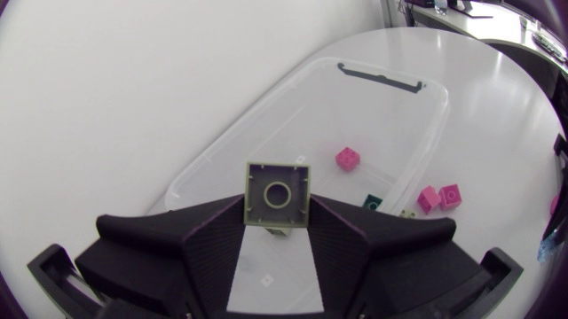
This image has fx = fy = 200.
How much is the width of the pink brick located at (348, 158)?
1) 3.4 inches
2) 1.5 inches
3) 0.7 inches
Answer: 2
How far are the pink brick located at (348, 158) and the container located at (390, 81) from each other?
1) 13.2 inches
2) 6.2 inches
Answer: 2
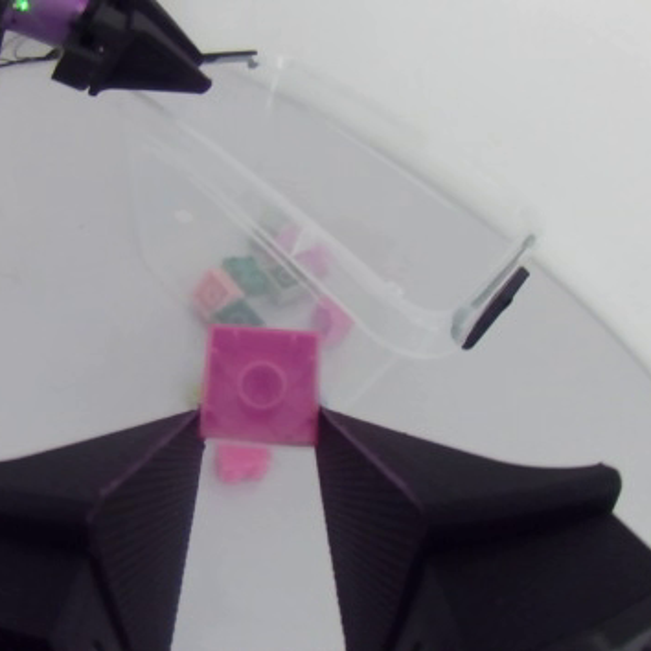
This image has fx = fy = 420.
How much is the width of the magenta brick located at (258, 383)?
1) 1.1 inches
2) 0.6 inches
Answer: 1
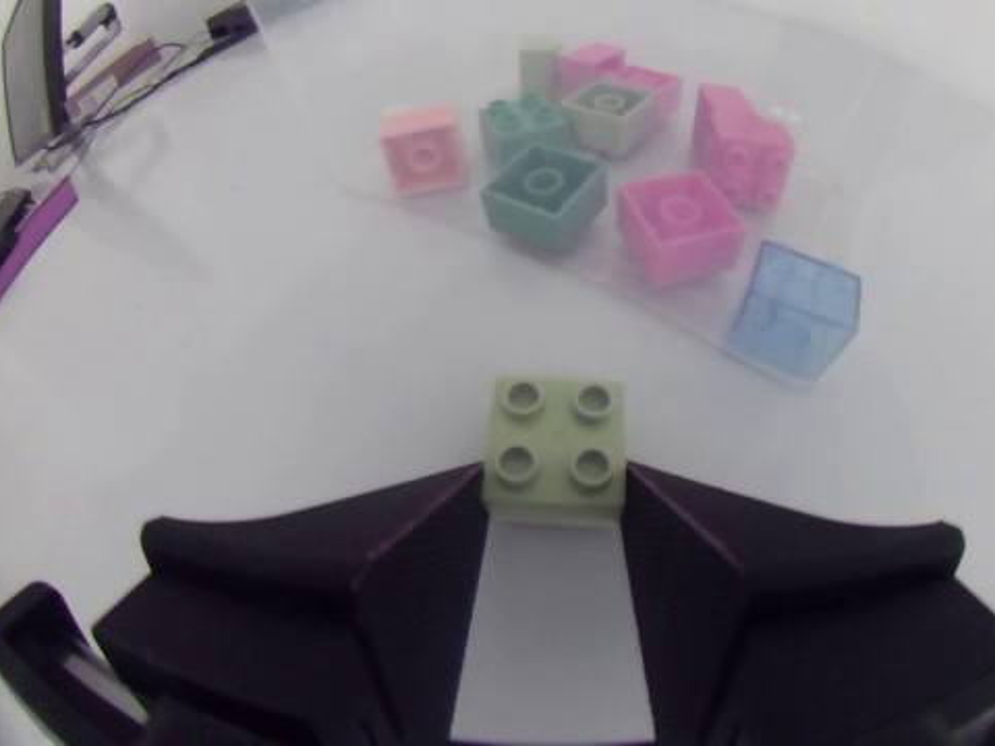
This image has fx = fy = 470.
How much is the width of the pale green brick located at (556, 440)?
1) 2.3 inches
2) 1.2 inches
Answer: 2
